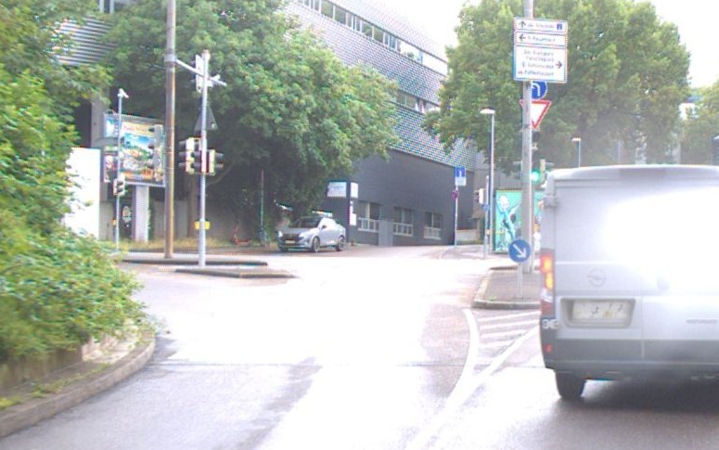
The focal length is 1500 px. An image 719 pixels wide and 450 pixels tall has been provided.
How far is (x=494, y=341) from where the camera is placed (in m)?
20.2

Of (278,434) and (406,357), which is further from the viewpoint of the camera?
(406,357)

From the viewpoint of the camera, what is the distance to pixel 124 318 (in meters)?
18.6

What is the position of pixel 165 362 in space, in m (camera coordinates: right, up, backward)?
(-2.27, -1.55, -18.20)

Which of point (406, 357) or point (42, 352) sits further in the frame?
point (406, 357)

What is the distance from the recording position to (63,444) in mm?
11891

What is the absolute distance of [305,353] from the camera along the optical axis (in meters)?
19.3

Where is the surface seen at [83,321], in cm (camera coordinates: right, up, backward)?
(-275, -93, -1559)

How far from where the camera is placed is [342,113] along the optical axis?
73.2 metres

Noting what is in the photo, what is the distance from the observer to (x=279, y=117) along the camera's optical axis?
224 ft

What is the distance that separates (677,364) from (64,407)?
18.2 ft

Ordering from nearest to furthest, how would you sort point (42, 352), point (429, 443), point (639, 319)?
point (429, 443) < point (639, 319) < point (42, 352)

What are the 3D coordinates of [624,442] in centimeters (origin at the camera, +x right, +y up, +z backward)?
(211, -165, -1175)

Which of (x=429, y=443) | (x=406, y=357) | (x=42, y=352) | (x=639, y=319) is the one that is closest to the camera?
(x=429, y=443)

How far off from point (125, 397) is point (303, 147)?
56.1m

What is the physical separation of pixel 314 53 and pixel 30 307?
184ft

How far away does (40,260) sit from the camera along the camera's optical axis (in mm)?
17135

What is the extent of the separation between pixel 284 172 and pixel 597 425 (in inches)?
2620

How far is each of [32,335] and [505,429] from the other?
4.43m

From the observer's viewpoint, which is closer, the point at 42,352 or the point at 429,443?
the point at 429,443

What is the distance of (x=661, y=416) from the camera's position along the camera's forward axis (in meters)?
13.3

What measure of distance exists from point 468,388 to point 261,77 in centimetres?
5324

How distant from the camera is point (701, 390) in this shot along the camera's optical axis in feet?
43.2
